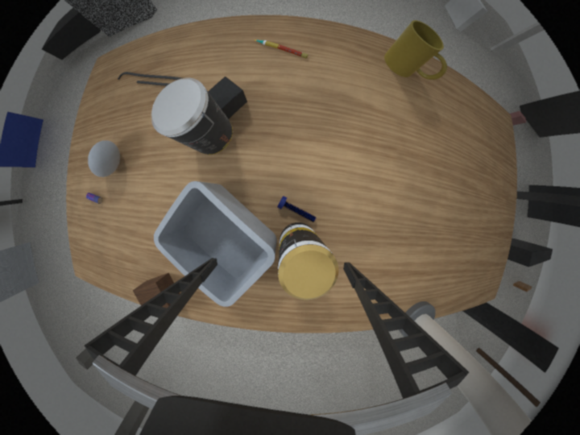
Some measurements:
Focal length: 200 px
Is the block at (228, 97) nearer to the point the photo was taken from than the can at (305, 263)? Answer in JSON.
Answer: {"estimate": false}
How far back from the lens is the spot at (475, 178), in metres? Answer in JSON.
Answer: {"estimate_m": 0.294}
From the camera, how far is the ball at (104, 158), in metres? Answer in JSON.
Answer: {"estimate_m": 0.211}
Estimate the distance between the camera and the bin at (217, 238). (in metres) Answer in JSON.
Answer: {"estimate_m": 0.285}
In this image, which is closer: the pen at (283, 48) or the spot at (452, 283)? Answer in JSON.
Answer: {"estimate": "pen at (283, 48)"}
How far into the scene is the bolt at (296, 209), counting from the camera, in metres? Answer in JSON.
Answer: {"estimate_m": 0.274}
